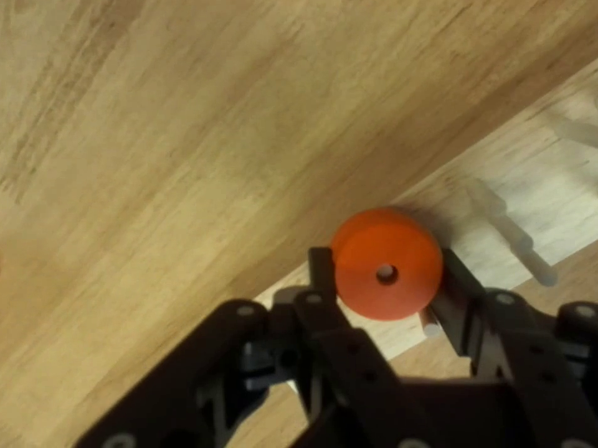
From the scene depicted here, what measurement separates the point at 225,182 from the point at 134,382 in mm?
111

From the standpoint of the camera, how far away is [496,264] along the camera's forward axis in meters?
0.169

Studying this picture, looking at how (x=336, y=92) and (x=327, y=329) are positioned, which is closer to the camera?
(x=327, y=329)

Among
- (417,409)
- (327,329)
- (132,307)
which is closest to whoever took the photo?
(417,409)

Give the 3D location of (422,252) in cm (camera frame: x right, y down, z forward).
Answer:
(4.0, 0.9, 15.0)

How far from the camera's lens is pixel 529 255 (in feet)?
0.490

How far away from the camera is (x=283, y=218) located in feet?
0.604

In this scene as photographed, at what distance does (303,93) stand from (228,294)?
9.0 cm

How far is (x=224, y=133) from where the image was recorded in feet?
0.581

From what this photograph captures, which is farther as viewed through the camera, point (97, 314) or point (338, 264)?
point (97, 314)

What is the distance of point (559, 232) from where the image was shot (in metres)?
0.161

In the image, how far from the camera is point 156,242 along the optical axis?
0.195m

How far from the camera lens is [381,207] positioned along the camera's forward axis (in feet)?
0.559

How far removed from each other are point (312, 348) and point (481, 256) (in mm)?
94

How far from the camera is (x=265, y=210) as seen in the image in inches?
7.25

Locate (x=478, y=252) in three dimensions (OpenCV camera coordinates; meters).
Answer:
(0.066, 0.010, 0.169)

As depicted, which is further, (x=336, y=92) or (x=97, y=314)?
(x=97, y=314)

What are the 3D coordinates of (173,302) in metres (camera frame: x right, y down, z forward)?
(-0.056, 0.035, 0.203)

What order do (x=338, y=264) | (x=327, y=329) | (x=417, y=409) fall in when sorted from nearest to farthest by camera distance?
(x=417, y=409), (x=327, y=329), (x=338, y=264)

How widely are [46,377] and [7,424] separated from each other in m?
0.042

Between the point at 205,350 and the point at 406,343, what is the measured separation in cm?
10.5

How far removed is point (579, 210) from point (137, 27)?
17.1 cm

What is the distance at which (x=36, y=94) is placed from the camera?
0.598 ft
